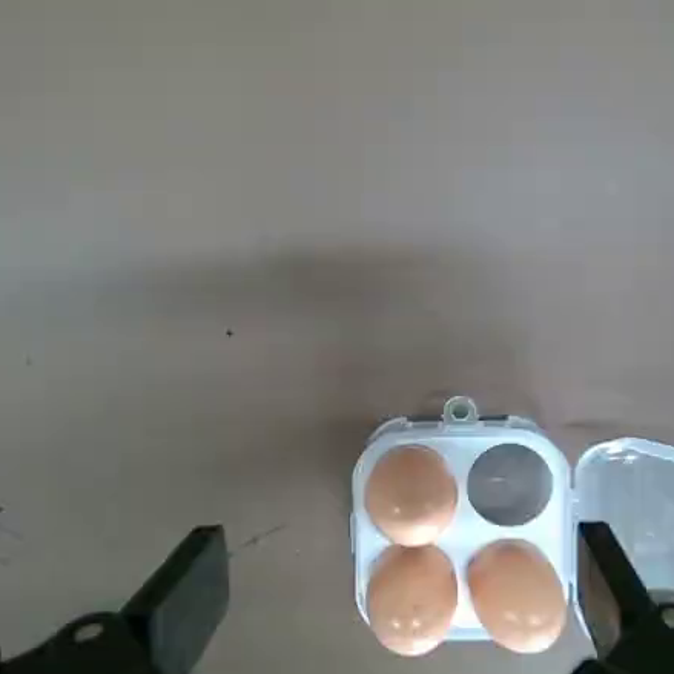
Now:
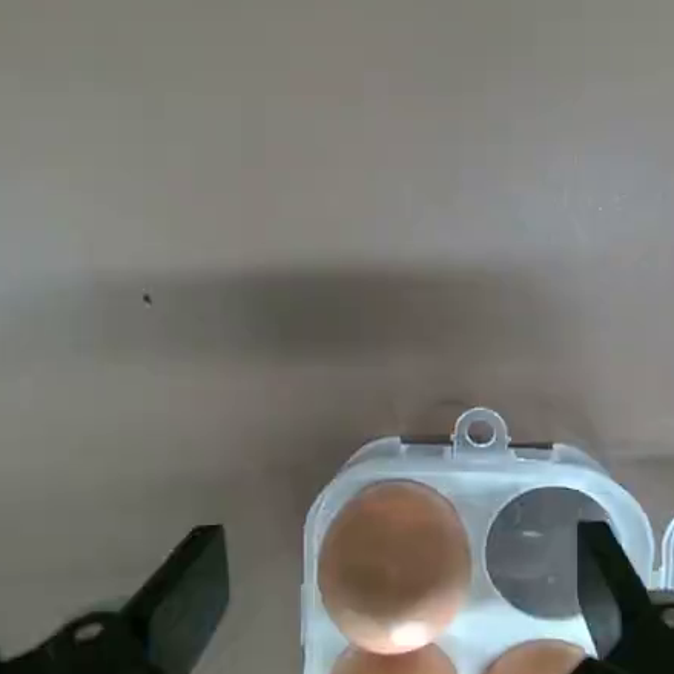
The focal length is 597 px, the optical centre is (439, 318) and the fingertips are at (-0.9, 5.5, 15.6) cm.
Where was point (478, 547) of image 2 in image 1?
[461, 484]
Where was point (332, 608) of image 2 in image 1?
[376, 522]
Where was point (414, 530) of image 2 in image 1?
[421, 475]
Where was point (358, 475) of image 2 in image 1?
[383, 443]
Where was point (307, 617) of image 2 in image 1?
[357, 532]
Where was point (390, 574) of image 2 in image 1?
[408, 503]
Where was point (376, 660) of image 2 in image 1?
[402, 556]
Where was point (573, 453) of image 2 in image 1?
[520, 421]
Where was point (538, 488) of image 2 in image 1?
[498, 445]
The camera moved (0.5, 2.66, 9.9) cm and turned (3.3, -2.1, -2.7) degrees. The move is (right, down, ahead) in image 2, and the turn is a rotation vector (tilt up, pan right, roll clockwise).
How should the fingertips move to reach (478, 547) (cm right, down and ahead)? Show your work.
In image 1: (461, 484)
Lens distortion: small
With the camera's turn undone = (461, 484) rotated by (-3.3, 2.1, 2.7) degrees = (475, 523)
Shift in y = 523 - 547 = -24 px
Pixels from centre = 523 - 318 = 205 px
Depth = (focal length × move down - pixels from centre × move ahead) / shift = (597 × 2.66 - 205 × 9.9) / (-24) = (1588.02 - 2029.5) / (-24) = -441.48 / (-24) = 18.4 cm
Right of the camera = (x - centre x) × depth / focal length = (478 - 439) × 18.4 / 597 = 1.2 cm
Down from the camera = (y - centre y) × depth / focal length = (547 - 318) × 18.4 / 597 = 7.1 cm
Offset = (right, down, depth) - fingertips = (1.2, 7.1, 18.4) - (-0.9, 5.5, 15.6) = (2.1, 1.6, 2.8) cm
Is that point where the fingertips would close? no
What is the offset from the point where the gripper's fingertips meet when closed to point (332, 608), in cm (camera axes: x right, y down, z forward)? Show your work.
In image 1: (376, 522)
Lens distortion: small
With the camera's turn undone = (376, 522) rotated by (-3.3, 2.1, 2.7) degrees = (386, 558)
Shift in x = 386 - 332 = 54 px
Pixels from centre = 386 - 439 = -53 px
Depth = (focal length × move right - pixels from centre × move ahead) / shift = (597 × 0.5 - (-53) × 9.9) / 54 = (298.5 - (-524.7)) / 54 = 823.2 / 54 = 15.2 cm
Right of the camera = (x - centre x) × depth / focal length = (332 - 439) × 15.2 / 597 = -2.7 cm
Down from the camera = (y - centre y) × depth / focal length = (608 - 318) × 15.2 / 597 = 7.4 cm
Offset = (right, down, depth) - fingertips = (-2.7, 7.4, 15.2) - (-0.9, 5.5, 15.6) = (-1.8, 1.9, -0.4) cm
Is that point where the fingertips would close? no
